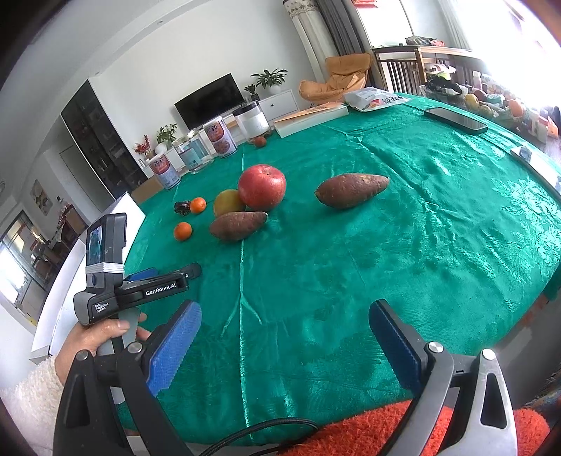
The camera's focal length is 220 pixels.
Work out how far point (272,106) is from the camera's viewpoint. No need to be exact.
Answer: 95 in.
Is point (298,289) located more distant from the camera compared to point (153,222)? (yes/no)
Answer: No.
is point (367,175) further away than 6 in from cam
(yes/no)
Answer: Yes.
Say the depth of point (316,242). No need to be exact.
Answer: 9 in.
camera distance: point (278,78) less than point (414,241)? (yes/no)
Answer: No.
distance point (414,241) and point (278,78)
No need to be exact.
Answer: 117 in.
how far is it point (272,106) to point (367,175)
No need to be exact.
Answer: 108 in.
